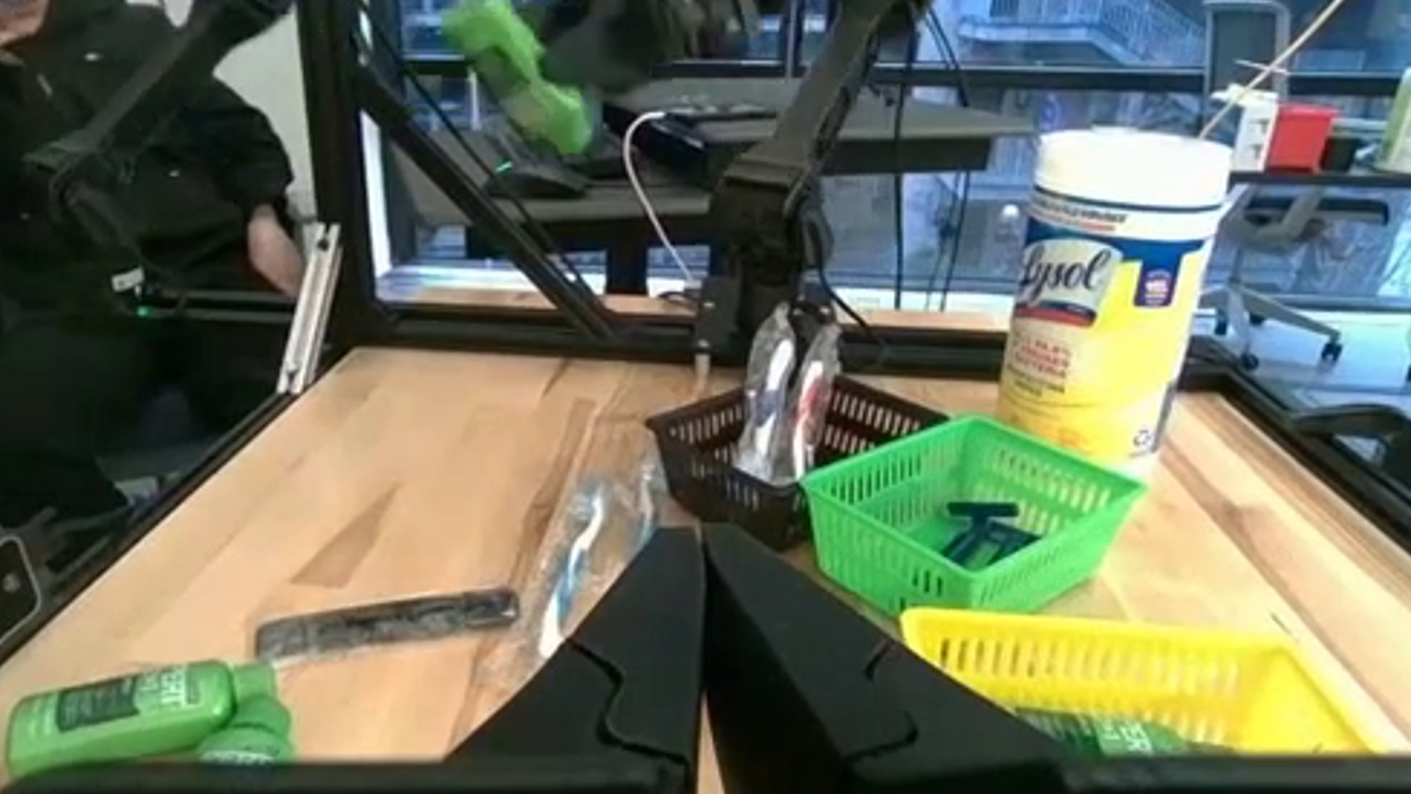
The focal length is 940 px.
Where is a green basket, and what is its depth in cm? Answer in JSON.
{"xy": [979, 451], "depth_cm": 56.8}
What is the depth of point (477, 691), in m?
0.429
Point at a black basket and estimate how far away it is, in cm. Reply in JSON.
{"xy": [875, 420], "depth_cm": 61.5}
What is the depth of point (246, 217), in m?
1.699
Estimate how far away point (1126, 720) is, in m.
0.380
